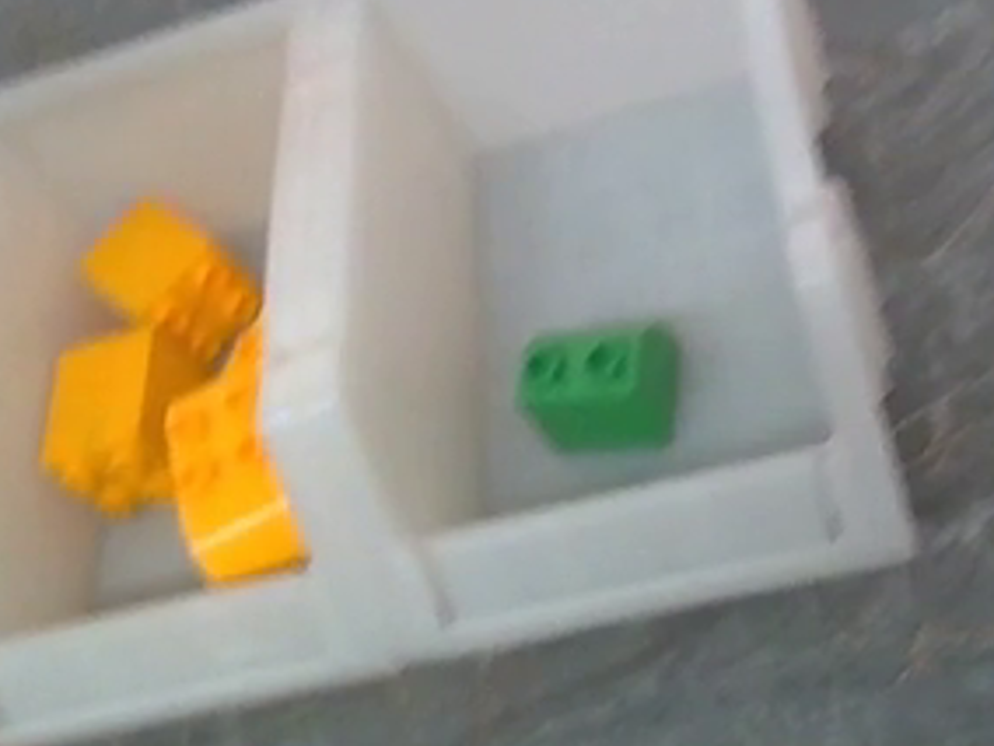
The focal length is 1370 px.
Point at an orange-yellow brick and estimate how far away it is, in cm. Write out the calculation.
Position in the image: (169, 278)
Edges: (138, 322), (208, 239)
Apparent size = sqrt((208 - 138)^2 + (322 - 239)^2) = 109 px
Physical size ≈ 3.1 cm
Depth = focal length * physical size / apparent size = 1370 * 3.1 / 109 = 39.0 cm
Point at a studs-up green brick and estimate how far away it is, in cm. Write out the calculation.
Position in the image: (596, 390)
Edges: (519, 387), (677, 387)
Apparent size = 677 - 519 = 158 px
Physical size ≈ 4.0 cm
Depth = focal length * physical size / apparent size = 1370 * 4.0 / 158 = 34.7 cm
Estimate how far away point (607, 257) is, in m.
0.390
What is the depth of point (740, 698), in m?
0.313
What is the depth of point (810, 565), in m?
0.290
